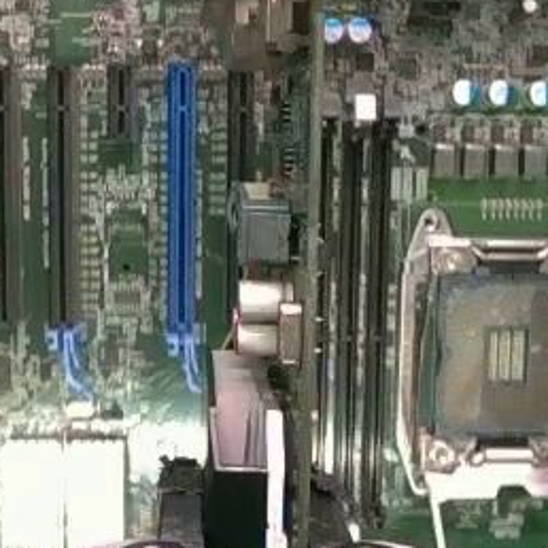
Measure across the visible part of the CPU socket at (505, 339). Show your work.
Real span ≈ 8.6 cm
Edge pixels: (505, 238), (505, 483)
Span in the image = 483 - 238 = 245 px
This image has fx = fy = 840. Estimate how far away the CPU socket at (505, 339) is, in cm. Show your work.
Depth = focal length · real span / span in the image = 840 · 8.6 / 245 = 29.5 cm
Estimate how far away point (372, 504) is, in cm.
30.0
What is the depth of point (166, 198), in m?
0.293
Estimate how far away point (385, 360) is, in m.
0.297
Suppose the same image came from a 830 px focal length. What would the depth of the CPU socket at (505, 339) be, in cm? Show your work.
Depth = focal length · real span / span in the image = 830 · 8.6 / 245 = 29.1 cm
